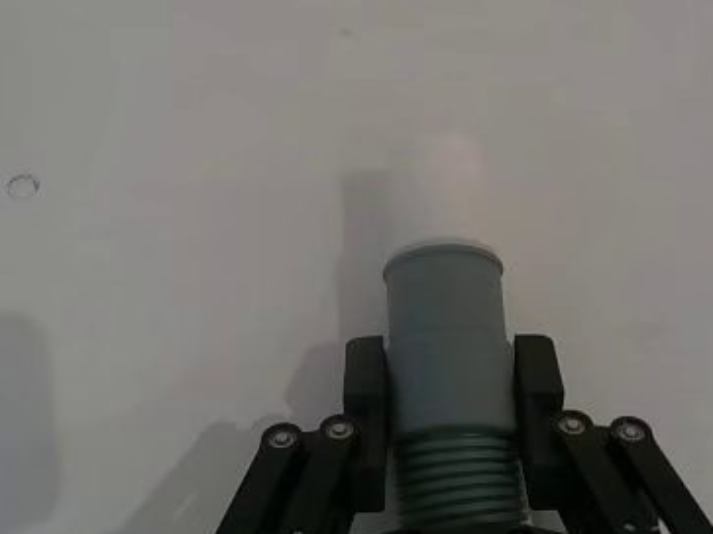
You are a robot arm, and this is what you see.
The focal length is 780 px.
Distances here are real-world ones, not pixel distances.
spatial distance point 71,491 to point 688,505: 112 mm.
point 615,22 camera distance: 210 mm.
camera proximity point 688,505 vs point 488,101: Point 688,505.
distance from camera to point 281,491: 133 mm.
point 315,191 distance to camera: 182 mm.
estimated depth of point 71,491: 150 mm.
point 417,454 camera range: 144 mm.
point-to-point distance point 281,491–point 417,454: 27 mm.
